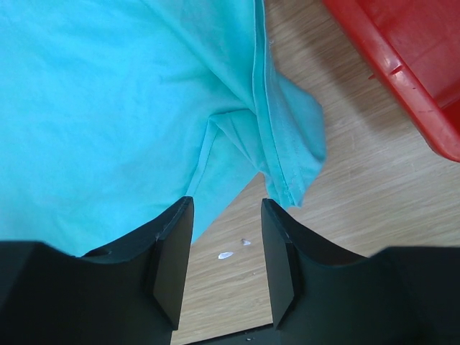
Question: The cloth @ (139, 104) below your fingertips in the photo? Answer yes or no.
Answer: No

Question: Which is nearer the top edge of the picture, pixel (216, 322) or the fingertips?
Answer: The fingertips

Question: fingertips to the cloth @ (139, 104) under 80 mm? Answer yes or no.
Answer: No

